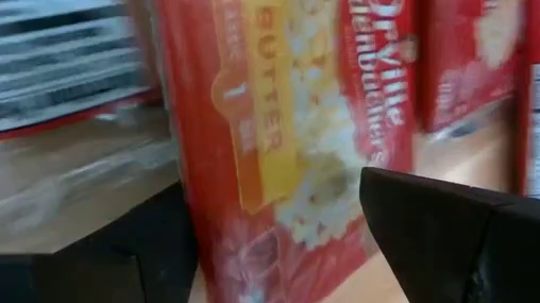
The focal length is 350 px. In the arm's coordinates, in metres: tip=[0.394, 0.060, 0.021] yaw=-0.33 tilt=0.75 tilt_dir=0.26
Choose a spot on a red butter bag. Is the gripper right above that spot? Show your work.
Red butter bag: pixel (300, 100)
Where the gripper would land: (281, 186)
Offset right in the picture ≈ -0.004 m
Offset up in the picture ≈ 0.026 m
Picture right, in the arm's axes = (cos(yaw), sin(yaw)) = (cos(-0.33), sin(-0.33)) = (0.946, -0.324)
Picture up, in the arm's axes = (-sin(yaw), cos(yaw)) = (0.324, 0.946)
Move = offset right × picture right + offset up × picture up = -0.004 × (0.946, -0.324) + 0.026 × (0.324, 0.946) = (0.005, 0.026) m
New position = tip + move = (0.394, 0.060) + (0.005, 0.026) = (0.399, 0.086) m
Distance to move = √(0.005² + 0.026²) = 0.026 m
Lined up (within 0.02 m)? 0.026 ≥ 0.02, so no
